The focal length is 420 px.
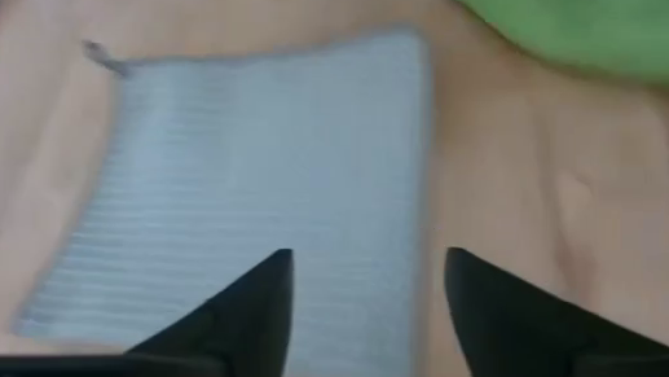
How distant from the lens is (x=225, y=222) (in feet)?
0.727

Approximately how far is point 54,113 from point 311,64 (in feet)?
0.676

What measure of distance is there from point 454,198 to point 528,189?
0.031 meters

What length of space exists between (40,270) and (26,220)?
0.044m

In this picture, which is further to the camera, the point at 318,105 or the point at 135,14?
the point at 135,14

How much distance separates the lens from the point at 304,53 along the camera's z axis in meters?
0.257

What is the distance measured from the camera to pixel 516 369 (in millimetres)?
72

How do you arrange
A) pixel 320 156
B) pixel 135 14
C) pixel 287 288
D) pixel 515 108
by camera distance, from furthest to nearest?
pixel 135 14 → pixel 320 156 → pixel 515 108 → pixel 287 288

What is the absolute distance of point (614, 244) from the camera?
0.161m

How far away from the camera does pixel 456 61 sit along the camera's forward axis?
221 millimetres

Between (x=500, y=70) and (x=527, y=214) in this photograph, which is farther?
(x=500, y=70)

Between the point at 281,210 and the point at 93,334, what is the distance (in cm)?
12.0

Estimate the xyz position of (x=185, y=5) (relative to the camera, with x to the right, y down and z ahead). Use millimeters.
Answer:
(-113, -139, 319)

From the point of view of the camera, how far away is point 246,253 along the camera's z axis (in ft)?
0.687

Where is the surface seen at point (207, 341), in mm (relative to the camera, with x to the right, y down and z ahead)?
(-19, 22, 61)

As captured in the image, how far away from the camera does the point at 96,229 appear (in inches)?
9.80

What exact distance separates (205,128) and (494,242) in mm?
177

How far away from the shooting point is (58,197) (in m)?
0.271

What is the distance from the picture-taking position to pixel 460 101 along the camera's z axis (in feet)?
0.687

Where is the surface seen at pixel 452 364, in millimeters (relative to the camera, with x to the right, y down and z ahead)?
(46, 68, 161)

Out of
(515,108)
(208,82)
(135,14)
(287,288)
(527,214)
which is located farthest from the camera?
(135,14)

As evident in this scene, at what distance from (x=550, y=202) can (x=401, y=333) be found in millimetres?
83
